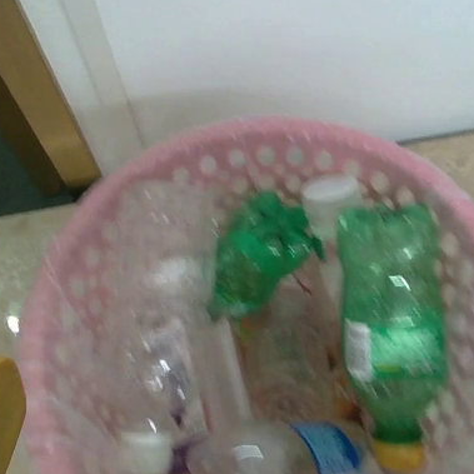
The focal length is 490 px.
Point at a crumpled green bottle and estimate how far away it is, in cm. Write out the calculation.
Location: (259, 254)
Opposite edges: (226, 227), (277, 284)
Apparent size = √((277 − 226)² + (284 − 227)²) = 76 px
Actual size ≈ 5.4 cm
Depth = focal length × actual size / apparent size = 490 × 5.4 / 76 = 34.8 cm
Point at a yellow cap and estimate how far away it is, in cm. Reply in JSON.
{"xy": [399, 457], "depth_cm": 28.3}
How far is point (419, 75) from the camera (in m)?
0.580
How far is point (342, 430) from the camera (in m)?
0.285
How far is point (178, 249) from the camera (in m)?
0.310
